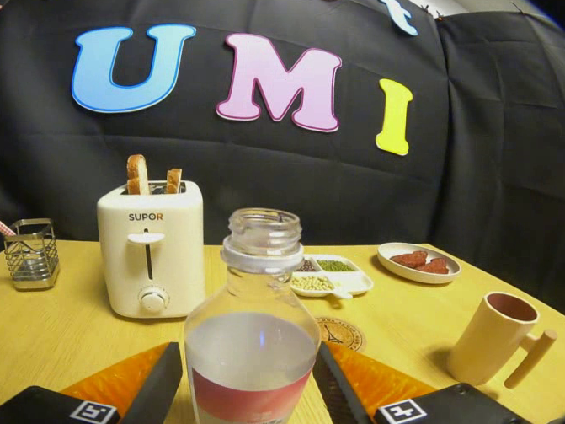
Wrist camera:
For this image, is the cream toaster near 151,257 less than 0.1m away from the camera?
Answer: No.
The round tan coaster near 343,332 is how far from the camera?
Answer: 0.30m.
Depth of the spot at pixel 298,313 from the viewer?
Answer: 0.11m.
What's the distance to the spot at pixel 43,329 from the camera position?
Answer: 0.20m.
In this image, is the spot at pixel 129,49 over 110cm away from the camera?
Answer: No.
